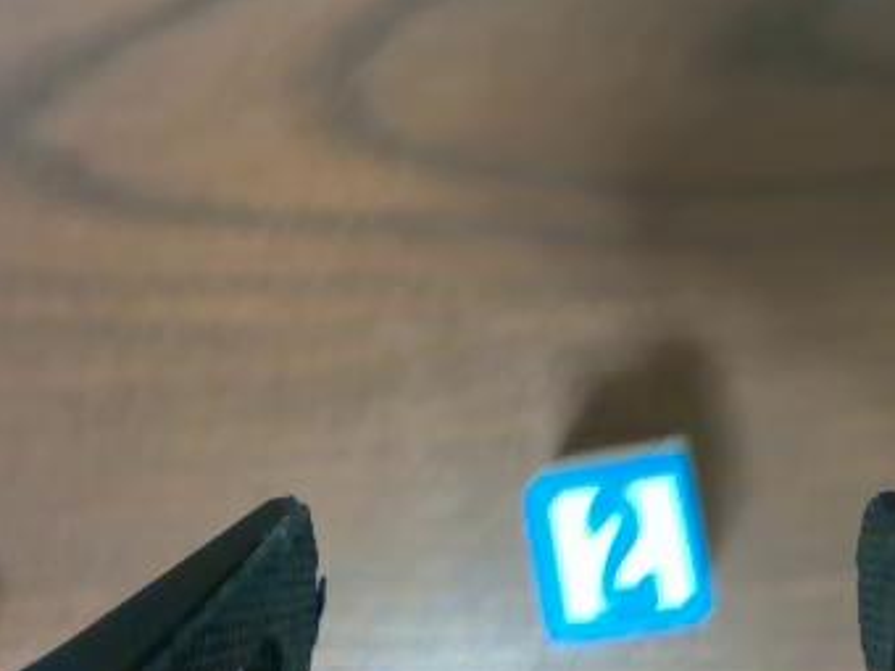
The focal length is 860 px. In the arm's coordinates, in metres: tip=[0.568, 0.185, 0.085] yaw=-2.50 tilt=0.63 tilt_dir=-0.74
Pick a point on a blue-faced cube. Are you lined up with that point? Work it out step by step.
Blue-faced cube: pixel (617, 532)
Spot straight below the gripper: (622, 511)
Gap right in the image ≈ -0.001 m
Gap up in the image ≈ -0.004 m
Image right, in the arm's axes = (cos(yaw), sin(yaw)) = (cos(-2.50), sin(-2.50)) = (-0.801, -0.598)
Image up, in the arm's axes = (-sin(yaw), cos(yaw)) = (0.598, -0.801)
Move = gap right * image right + gap up * image up = -0.001 * (-0.801, -0.598) + (-0.004) * (0.598, -0.801) = (-0.002, 0.004) m
New position = tip + move = (0.568, 0.185) + (-0.002, 0.004) = (0.566, 0.189) m
Length of the move = sqrt((-0.002)^2 + 0.004^2) = 0.004 m
Lined up (within 0.02 m)? 0.004 < 0.02, so yes
